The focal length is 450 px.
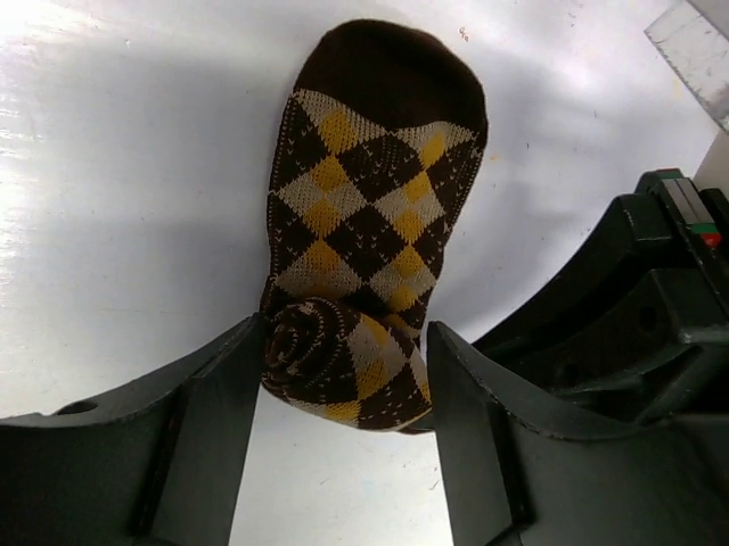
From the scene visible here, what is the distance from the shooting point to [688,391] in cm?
12.6

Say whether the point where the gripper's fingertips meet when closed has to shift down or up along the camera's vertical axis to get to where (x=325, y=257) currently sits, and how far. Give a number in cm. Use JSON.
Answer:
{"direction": "up", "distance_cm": 2.5}

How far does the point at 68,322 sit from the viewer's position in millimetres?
147

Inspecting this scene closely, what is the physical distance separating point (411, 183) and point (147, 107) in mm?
95

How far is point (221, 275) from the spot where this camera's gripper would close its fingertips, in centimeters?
5.3

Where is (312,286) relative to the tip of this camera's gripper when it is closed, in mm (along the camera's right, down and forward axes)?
(-13, -14, 19)

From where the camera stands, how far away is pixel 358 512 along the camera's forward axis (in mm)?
259

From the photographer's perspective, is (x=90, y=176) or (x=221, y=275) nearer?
(x=90, y=176)

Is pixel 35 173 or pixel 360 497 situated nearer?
pixel 35 173

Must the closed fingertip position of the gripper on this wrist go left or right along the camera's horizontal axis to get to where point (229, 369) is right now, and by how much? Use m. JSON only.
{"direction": "left", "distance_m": 0.027}

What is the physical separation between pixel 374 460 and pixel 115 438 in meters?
0.208

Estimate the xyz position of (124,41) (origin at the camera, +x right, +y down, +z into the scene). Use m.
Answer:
(-0.068, -0.067, 0.127)

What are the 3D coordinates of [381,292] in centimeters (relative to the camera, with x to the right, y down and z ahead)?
(0.7, 0.7, 18.2)

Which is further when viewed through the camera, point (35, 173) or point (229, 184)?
point (229, 184)

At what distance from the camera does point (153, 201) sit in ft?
0.479

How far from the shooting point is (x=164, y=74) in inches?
5.29

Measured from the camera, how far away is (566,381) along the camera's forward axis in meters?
0.139

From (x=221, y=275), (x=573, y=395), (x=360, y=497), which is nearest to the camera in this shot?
(x=573, y=395)

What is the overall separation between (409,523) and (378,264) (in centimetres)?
20.2

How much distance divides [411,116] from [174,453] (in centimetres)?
13.5

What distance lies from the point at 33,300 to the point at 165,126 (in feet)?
0.227

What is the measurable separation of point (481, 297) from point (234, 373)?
0.163 m

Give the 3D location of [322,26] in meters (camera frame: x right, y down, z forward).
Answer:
(-0.014, -0.086, 0.152)

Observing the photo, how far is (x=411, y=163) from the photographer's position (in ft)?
0.563

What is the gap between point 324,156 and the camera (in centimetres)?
15.8

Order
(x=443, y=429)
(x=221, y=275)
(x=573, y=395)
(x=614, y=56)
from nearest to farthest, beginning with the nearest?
(x=443, y=429) → (x=573, y=395) → (x=221, y=275) → (x=614, y=56)

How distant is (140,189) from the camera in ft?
0.468
